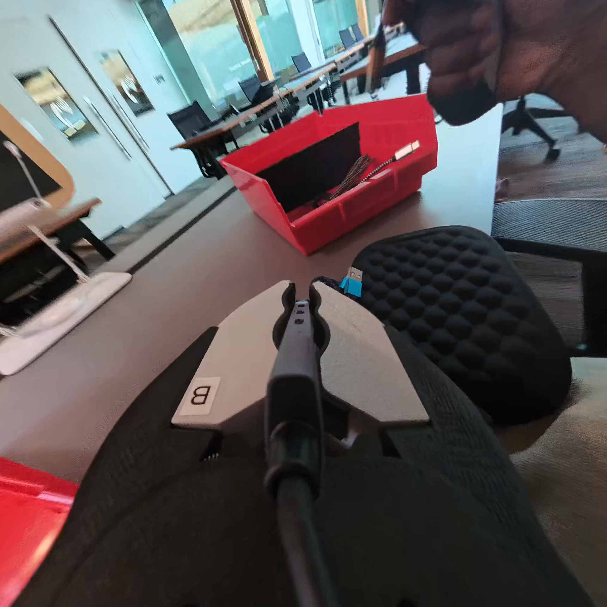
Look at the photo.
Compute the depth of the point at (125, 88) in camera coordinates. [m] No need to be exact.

Maybe 4.00 m.

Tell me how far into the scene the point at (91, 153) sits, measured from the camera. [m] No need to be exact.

It's 3.76 m away.

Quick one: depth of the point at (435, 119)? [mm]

Looks like 520 mm.

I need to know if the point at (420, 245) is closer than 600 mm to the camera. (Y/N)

Y

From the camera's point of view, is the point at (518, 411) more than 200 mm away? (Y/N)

N

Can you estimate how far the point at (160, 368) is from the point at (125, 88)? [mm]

My estimate is 5728 mm.

